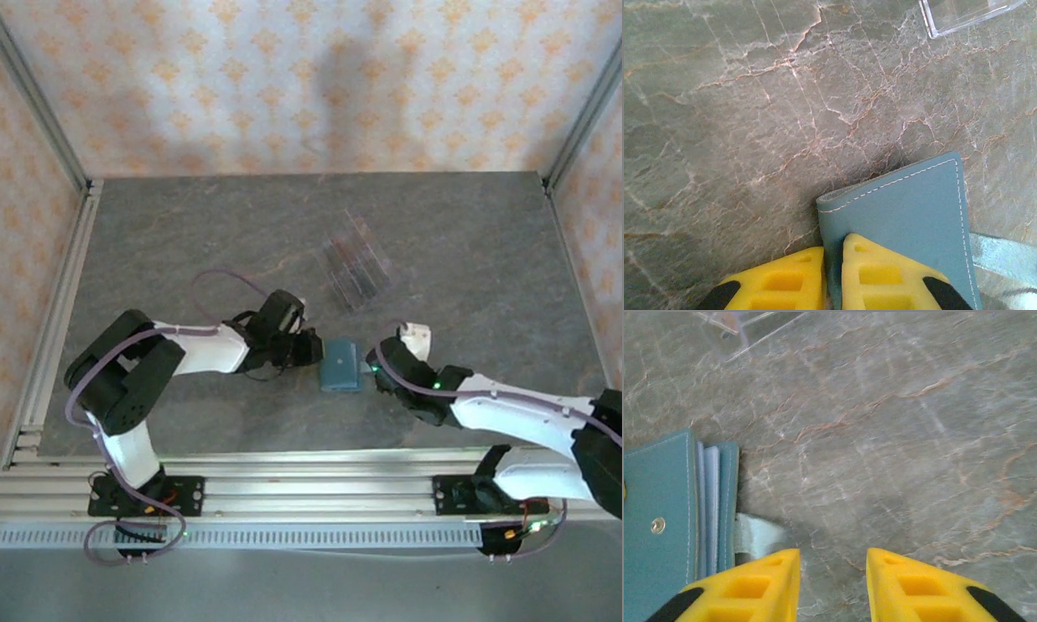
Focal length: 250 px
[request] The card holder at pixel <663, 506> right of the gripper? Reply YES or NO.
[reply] NO.
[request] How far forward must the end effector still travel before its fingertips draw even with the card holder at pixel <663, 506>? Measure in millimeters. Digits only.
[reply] 45
